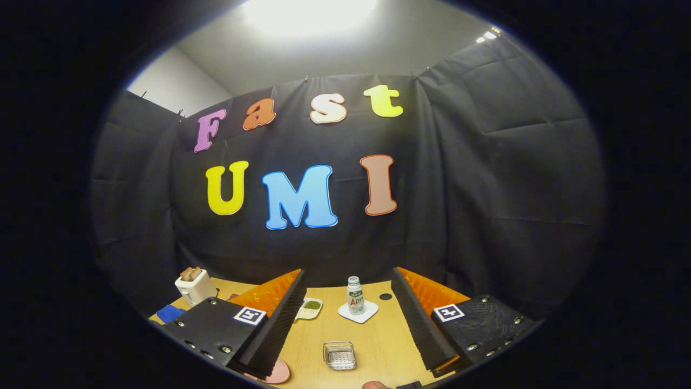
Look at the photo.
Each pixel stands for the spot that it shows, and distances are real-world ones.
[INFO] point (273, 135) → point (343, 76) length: 0.573 m.
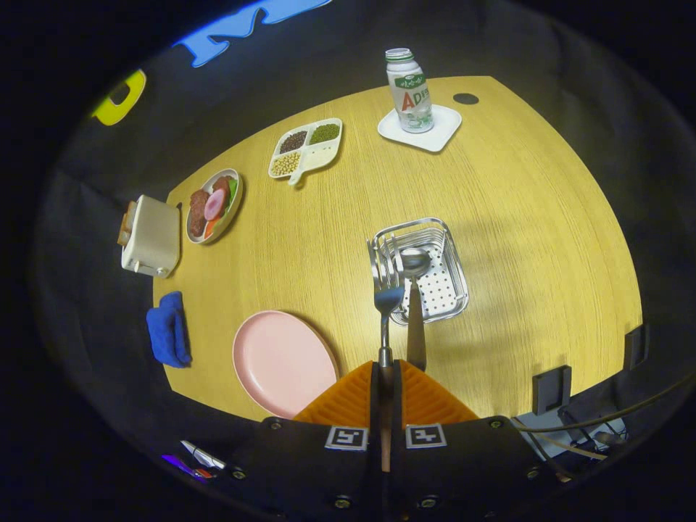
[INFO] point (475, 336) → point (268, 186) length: 0.478 m.
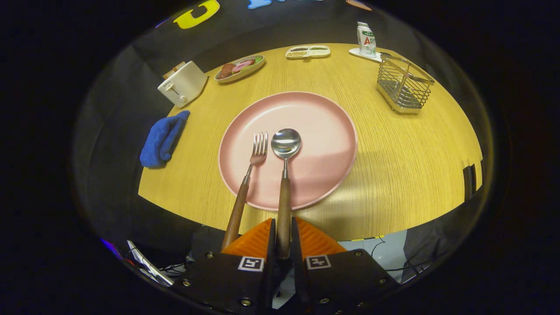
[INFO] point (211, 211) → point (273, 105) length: 0.232 m.
